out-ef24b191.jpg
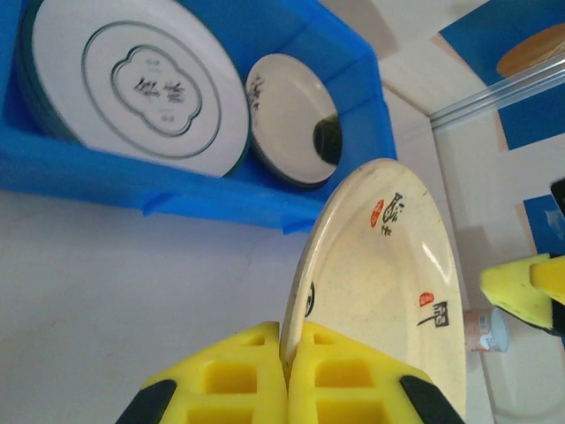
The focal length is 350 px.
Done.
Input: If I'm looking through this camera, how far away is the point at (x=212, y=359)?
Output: 7.1 cm
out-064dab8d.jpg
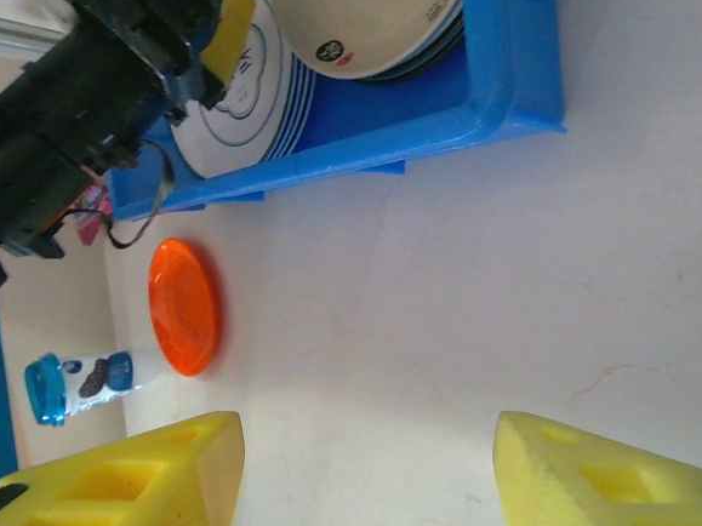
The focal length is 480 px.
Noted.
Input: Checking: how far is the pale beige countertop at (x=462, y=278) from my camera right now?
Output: 28.3 cm
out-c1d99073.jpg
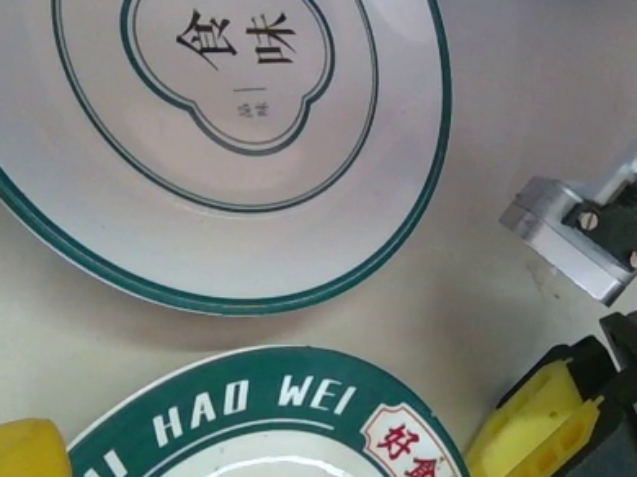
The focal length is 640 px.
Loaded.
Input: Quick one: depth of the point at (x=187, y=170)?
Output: 19.9 cm
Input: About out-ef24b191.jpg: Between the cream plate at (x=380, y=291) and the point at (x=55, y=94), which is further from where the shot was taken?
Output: the point at (x=55, y=94)
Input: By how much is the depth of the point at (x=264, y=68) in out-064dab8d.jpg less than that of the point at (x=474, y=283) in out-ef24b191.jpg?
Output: 38.9 cm
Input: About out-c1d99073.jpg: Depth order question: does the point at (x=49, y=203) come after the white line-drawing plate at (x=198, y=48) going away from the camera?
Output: no
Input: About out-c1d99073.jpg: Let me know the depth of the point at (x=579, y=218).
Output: 18.9 cm
